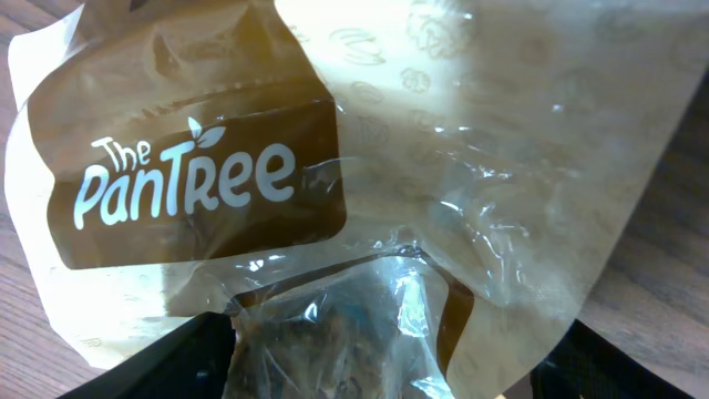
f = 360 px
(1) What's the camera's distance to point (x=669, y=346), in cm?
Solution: 10.0cm.
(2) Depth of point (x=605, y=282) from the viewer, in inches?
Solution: 3.8in.
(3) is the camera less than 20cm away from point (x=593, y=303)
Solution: Yes.
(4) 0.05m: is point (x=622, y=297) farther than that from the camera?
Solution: Yes.
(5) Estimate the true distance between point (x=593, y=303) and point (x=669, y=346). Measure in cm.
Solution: 2.5cm.
